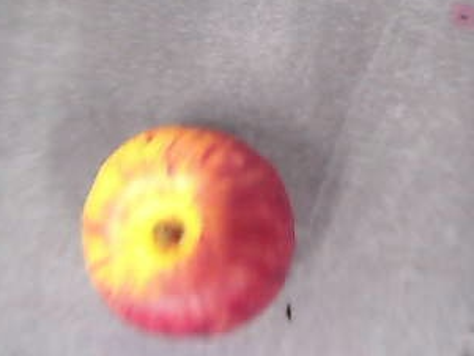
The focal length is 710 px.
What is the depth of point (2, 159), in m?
0.296
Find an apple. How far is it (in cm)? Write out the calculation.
Position in the image: (186, 235)
Edge pixels: (82, 230), (293, 230)
Apparent size = 293 - 82 = 211 px
True size ~ 6.9 cm
Depth = focal length * true size / apparent size = 710 * 6.9 / 211 = 23.2 cm
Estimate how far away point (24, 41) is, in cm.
30.2
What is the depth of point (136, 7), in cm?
29.8
